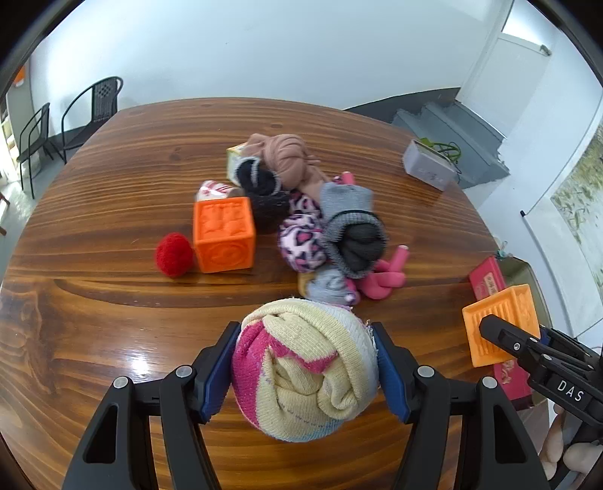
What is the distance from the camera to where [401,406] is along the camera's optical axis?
6.3cm

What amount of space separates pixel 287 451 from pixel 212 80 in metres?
2.017

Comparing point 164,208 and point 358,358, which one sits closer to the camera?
point 358,358

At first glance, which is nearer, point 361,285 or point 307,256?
point 307,256

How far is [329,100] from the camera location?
58.57 inches

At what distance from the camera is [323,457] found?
148 millimetres

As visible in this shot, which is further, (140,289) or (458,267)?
(458,267)

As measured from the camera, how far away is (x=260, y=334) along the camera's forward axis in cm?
8.6

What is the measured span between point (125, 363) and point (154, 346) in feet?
0.122

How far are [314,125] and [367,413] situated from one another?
0.547 meters

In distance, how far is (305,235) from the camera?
199 millimetres

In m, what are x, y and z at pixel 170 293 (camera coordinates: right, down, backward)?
(-0.132, 0.028, -0.201)

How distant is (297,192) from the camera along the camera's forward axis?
0.870 ft

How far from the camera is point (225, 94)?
1368 mm

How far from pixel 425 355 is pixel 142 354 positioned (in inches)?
11.35

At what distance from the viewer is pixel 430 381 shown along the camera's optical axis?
65mm

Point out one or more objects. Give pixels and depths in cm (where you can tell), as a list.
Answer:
- table (94, 302)
- red pompom (174, 254): 18.8 cm
- dark cuff (352, 230): 17.8 cm
- leopard-print sock (302, 241): 19.5 cm
- small carton (234, 160)
- black sock (260, 183): 23.5 cm

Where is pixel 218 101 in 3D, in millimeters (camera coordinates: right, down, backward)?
(-230, -435, -475)
